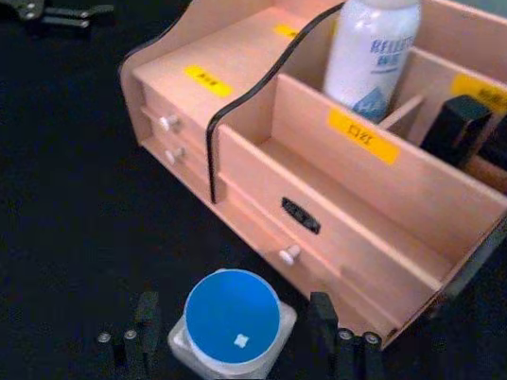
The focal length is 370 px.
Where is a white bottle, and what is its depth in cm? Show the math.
Location: (375, 43)
Edge pixels: (340, 16), (412, 44)
Apparent size = √((412 − 340)² + (44 − 16)²) = 77 px
True size ≈ 4.3 cm
Distance from the camera = focal length × true size / apparent size = 370 × 4.3 / 77 = 20.7 cm
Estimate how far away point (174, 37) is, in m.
0.320
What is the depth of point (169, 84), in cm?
29.6
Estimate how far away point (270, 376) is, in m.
0.236
